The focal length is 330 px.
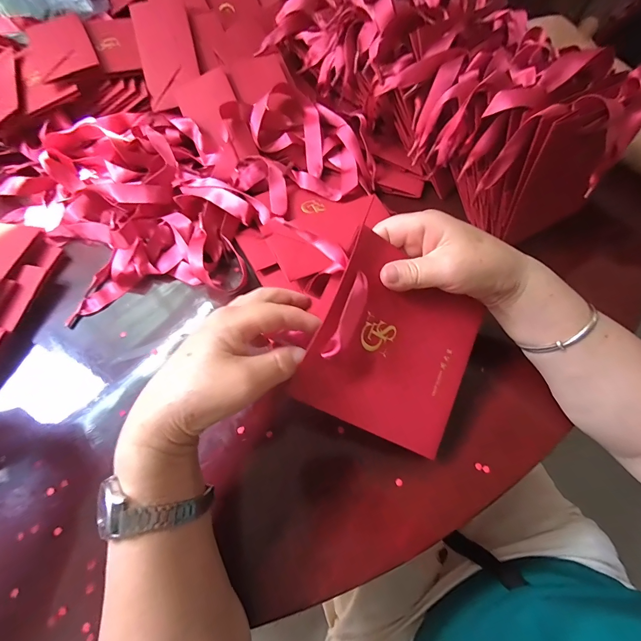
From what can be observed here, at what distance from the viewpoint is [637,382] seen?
0.25 m

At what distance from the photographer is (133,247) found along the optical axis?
0.34 meters

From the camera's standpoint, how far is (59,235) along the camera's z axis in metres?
0.37

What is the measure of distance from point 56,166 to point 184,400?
381 millimetres

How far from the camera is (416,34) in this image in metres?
0.35

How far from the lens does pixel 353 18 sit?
0.39 meters

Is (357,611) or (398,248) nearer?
(398,248)

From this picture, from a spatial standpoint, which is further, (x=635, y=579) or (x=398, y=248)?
(x=635, y=579)

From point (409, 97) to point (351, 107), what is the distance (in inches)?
4.31

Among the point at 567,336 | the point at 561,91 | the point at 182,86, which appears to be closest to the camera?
the point at 567,336

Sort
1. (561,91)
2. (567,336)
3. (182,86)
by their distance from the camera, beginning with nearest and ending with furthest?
1. (567,336)
2. (561,91)
3. (182,86)

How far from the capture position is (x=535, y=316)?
257mm

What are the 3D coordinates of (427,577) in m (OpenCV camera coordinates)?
(0.134, 0.323, 0.410)

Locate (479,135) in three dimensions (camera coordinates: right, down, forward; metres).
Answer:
(0.153, -0.178, 0.315)

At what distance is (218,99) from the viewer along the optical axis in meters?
0.41

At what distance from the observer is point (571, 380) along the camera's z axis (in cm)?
26.6

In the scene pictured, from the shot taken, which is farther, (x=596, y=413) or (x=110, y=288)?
(x=110, y=288)

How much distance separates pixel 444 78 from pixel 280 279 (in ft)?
0.90

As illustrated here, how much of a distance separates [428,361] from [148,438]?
0.21 metres

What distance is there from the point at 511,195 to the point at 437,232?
149 mm

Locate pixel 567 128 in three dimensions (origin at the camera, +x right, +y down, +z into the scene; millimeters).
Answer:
(224, -174, 296)

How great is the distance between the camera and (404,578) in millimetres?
396

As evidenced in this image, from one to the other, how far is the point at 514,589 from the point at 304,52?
2.223 ft
